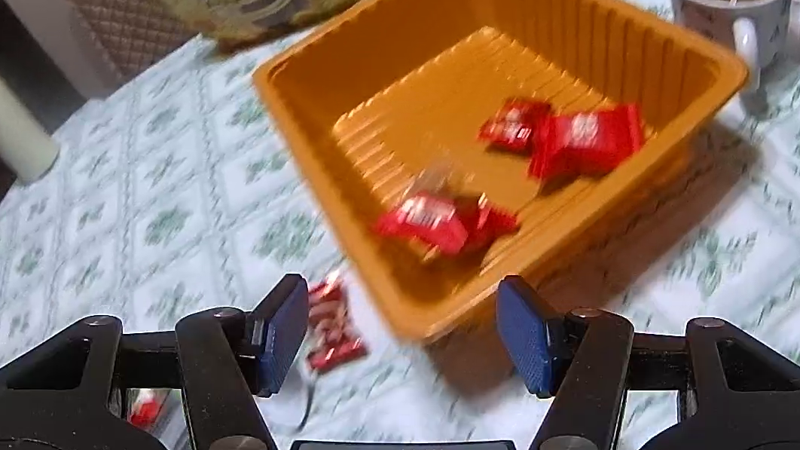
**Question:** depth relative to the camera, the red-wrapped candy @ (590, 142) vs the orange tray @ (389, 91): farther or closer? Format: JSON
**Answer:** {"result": "closer"}

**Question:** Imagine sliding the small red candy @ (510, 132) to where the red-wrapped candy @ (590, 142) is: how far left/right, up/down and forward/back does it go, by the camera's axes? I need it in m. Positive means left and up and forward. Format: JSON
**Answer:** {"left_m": -0.037, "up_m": -0.007, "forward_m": -0.042}

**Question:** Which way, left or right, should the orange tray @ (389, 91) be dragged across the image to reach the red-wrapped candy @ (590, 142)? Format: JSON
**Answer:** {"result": "right"}

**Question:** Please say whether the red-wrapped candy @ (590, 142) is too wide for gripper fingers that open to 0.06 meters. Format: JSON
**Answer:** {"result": false}

